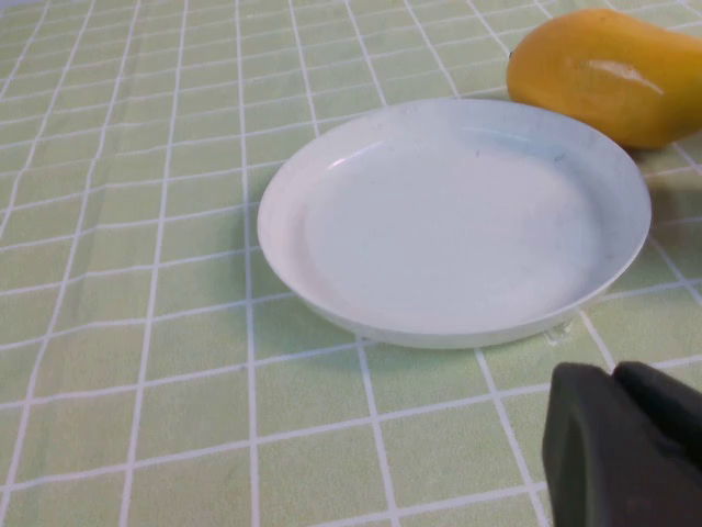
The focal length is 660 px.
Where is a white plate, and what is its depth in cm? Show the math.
Position in the image: (434, 224)
Endpoints: (258, 223), (648, 223)
Apparent size = 648 - 258 = 390 px
Real size ≈ 17.7 cm
Distance = focal length × real size / apparent size = 660 × 17.7 / 390 = 30.0 cm
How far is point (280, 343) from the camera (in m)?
0.29
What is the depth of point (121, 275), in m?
0.34
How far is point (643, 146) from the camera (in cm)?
34.7
